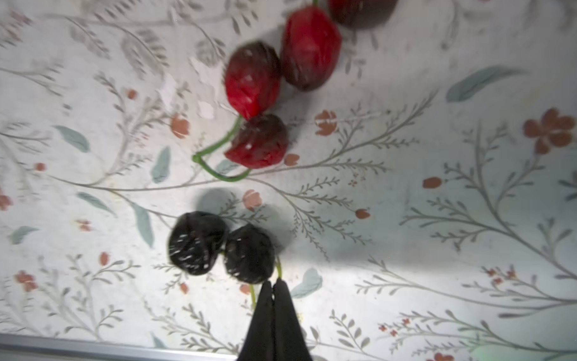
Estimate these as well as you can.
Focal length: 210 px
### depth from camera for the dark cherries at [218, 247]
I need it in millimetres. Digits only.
113

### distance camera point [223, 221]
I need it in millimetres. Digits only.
126

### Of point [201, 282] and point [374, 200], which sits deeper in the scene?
point [201, 282]

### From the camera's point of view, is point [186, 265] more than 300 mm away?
No.

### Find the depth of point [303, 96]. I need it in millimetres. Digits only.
107

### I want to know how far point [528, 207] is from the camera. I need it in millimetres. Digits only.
111

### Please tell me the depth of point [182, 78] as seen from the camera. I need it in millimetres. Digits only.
110

